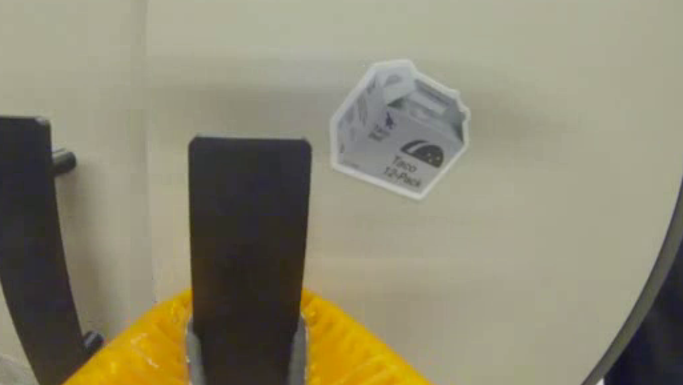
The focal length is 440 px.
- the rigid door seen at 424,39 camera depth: 13.2 cm.
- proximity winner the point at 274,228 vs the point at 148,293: The point at 274,228.
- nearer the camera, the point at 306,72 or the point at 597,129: The point at 306,72.
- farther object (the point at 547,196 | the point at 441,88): The point at 547,196.
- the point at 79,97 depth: 12.0 cm.
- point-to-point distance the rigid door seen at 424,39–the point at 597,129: 8.8 cm.
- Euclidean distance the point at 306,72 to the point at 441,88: 4.6 cm.
